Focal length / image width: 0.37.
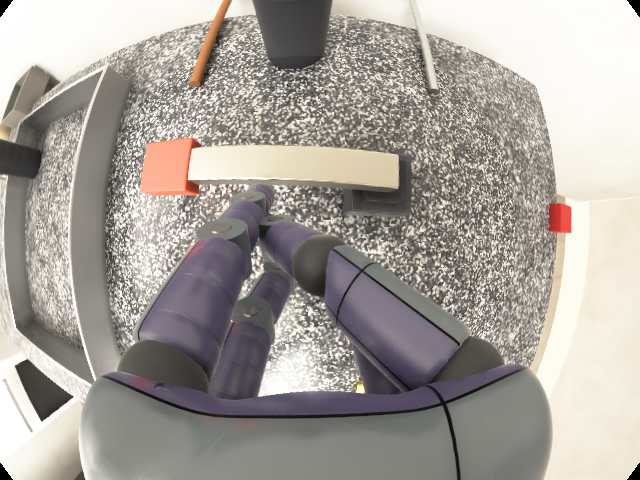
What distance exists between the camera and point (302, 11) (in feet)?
0.481

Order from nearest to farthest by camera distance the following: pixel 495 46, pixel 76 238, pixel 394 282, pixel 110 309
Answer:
1. pixel 394 282
2. pixel 76 238
3. pixel 110 309
4. pixel 495 46

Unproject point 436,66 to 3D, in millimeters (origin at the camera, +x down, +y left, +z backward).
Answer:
(-263, -176, -256)

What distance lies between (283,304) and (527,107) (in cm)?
52.1

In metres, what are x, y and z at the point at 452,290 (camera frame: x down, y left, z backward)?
(0.066, -0.174, -0.270)

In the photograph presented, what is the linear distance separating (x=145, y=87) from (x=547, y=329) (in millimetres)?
2807

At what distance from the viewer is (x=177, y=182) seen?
158 mm

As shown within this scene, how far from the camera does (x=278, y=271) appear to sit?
0.453 feet

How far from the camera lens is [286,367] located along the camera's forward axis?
10.37 inches

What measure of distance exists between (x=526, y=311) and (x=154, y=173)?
54.1 cm

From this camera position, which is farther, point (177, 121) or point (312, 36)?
point (177, 121)

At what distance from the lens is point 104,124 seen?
203 mm

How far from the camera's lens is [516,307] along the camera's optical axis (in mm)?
279

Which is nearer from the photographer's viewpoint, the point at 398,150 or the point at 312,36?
the point at 312,36

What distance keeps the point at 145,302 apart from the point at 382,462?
343mm

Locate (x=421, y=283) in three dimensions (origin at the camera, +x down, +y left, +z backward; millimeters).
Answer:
(53, -125, -267)

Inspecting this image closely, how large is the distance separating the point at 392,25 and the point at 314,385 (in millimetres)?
546

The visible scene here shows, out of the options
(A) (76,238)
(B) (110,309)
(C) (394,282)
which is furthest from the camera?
(B) (110,309)

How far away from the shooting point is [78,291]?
0.606 feet

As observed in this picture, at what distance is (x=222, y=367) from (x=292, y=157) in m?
0.142

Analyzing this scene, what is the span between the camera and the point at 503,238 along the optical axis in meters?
0.272

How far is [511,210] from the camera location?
271 millimetres

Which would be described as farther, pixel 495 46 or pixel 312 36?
pixel 495 46
